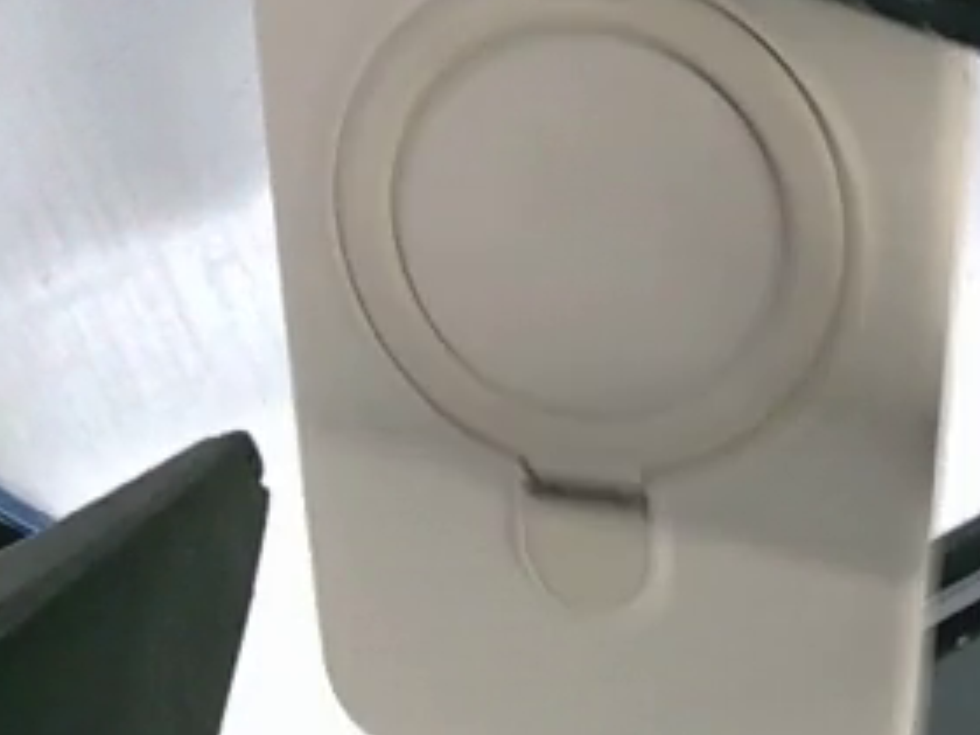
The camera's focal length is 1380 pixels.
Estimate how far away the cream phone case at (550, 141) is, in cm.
14.4
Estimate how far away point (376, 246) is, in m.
0.147
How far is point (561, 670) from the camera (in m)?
0.163
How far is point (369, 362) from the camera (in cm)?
15.3
